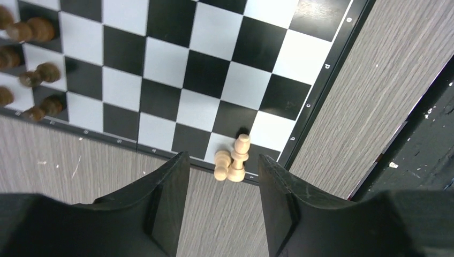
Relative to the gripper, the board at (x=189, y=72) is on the left.
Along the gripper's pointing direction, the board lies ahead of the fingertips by 65 mm.
